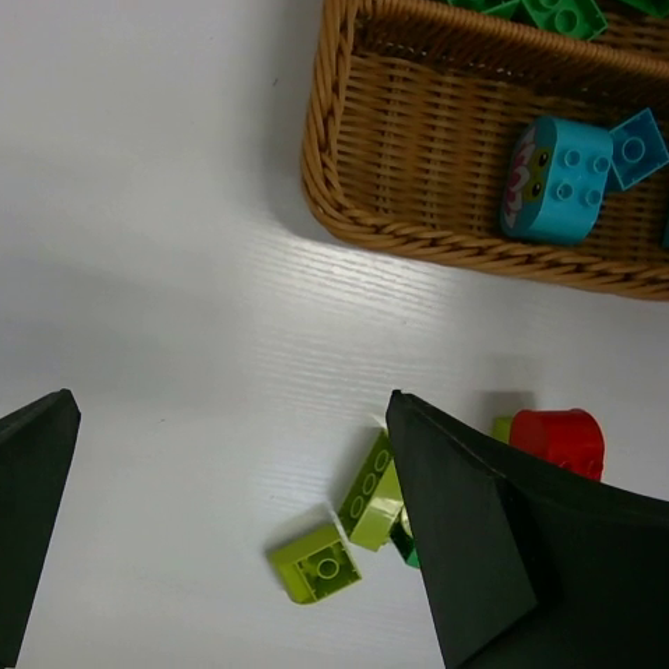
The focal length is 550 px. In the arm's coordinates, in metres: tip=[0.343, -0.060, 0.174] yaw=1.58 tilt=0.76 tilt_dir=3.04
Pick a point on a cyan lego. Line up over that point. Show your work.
Cyan lego: pixel (562, 155)
Spot straight below the gripper: (212, 332)
Offset right in the picture: about 0.171 m
Offset up in the picture: about 0.090 m
Picture right, in the arm's axes = (cos(yaw), sin(yaw)) = (cos(1.58), sin(1.58)) = (-0.009, 1.000)
Picture up, in the arm's axes = (-sin(yaw), cos(yaw)) = (-1.000, -0.009)
Move = offset right * picture right + offset up * picture up = 0.171 * (-0.009, 1.000) + 0.090 * (-1.000, -0.009) = (-0.092, 0.170) m
Goal = tip + move = (0.343, -0.060) + (-0.092, 0.170) = (0.251, 0.110) m
Length of the move = sqrt((-0.092)^2 + 0.170^2) = 0.193 m
Lined up before the move (within 0.02 m)? 0.193 >= 0.02, so no
